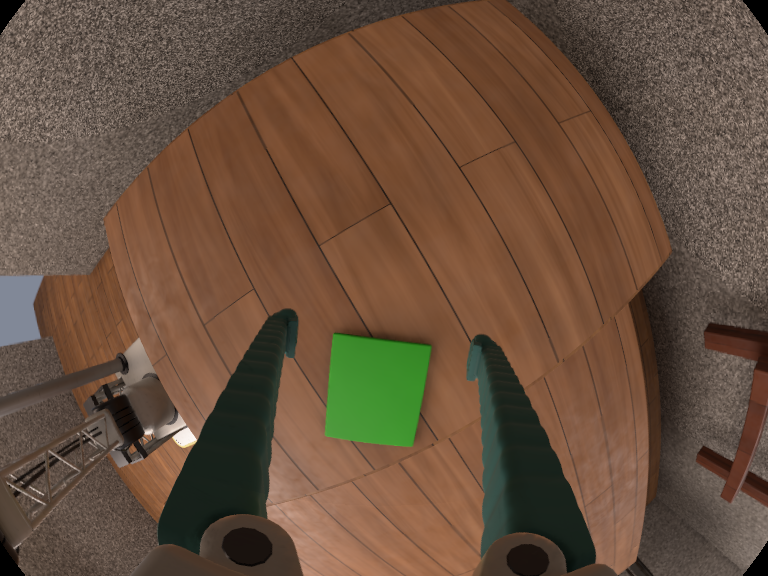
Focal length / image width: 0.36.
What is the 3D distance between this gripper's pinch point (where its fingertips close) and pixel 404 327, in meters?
0.07

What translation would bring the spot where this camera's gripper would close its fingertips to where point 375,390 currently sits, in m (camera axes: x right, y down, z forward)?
(-0.011, 0.076, 0.056)

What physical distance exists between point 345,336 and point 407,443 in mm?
182

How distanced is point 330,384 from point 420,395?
12.2cm

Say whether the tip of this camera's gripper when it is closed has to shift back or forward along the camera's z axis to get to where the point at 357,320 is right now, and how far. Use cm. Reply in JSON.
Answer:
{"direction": "forward", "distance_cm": 6.1}

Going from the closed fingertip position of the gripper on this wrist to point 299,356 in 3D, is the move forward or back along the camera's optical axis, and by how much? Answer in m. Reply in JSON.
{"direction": "forward", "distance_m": 0.063}

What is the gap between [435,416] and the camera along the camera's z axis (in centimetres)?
36.3

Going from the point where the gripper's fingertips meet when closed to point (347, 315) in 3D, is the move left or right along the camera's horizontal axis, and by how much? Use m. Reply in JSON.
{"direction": "left", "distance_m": 0.047}

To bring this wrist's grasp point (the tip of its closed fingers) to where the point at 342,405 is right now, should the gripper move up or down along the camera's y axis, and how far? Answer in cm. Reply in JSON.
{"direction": "down", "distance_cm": 10.0}

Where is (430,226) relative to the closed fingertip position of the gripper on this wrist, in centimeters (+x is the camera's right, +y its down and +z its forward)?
(6.1, -14.1, 5.6)

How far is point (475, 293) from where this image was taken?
35.6cm

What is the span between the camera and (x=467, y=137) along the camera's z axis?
0.35 metres

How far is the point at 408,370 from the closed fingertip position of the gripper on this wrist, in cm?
8.0

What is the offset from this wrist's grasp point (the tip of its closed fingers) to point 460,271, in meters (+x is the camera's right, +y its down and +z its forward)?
(0.101, -0.082, 0.058)

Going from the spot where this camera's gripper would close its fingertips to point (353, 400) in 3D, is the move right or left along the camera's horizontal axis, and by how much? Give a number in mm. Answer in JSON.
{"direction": "left", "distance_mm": 41}

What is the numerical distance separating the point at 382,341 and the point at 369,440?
15.1cm

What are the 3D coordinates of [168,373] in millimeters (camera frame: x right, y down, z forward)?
(-374, 148, 363)

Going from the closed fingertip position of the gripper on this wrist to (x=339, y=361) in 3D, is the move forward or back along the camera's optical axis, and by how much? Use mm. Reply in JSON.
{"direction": "forward", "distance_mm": 55}

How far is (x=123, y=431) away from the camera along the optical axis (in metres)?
0.47

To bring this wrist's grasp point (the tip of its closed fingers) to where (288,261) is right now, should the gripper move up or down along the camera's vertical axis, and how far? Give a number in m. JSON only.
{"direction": "up", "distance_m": 0.096}
